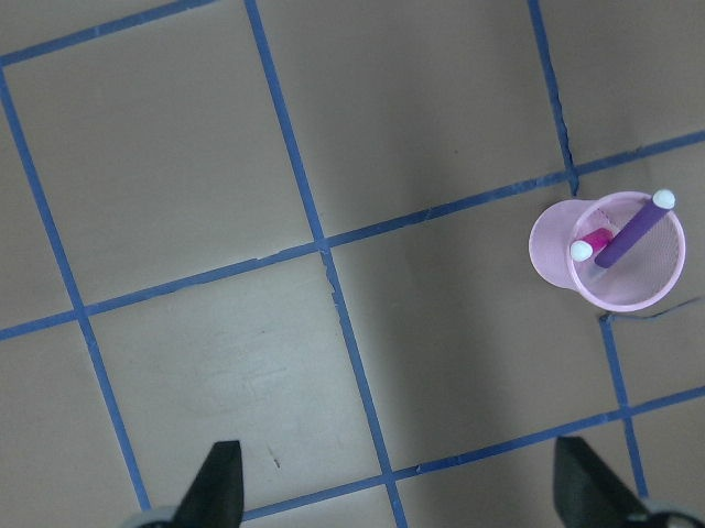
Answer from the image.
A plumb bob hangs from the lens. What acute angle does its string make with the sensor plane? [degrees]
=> 84°
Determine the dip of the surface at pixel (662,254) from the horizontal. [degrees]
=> 85°
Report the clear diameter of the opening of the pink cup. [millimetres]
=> 83 millimeters
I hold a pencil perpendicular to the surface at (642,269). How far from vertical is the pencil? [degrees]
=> 87°
